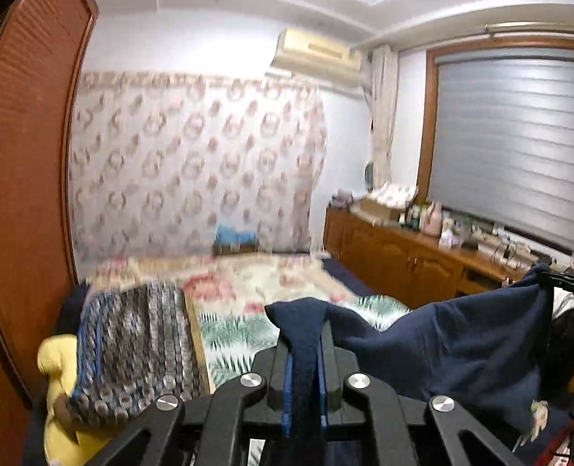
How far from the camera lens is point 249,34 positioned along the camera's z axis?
6.202 feet

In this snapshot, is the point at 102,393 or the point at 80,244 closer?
the point at 102,393

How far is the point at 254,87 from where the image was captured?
2.05 meters

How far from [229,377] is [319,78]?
2507 millimetres

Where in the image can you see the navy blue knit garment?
(454,354)

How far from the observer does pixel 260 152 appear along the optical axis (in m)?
2.22

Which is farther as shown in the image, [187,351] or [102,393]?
[187,351]

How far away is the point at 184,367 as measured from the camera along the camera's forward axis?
11.70 inches

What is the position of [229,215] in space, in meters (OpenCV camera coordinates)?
(-0.477, -0.151, 2.249)

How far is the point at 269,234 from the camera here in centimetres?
240.9

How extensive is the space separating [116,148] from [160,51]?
85.3 cm

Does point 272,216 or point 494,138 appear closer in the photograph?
point 494,138

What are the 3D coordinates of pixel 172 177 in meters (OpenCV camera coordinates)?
(-0.899, -0.447, 1.989)

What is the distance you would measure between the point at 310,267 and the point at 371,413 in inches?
62.07

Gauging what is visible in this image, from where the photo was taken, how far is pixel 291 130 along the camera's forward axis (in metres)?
2.27

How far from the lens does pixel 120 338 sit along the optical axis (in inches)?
12.67

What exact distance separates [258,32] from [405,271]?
2.30 metres

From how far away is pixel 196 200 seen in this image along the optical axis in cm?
211.0
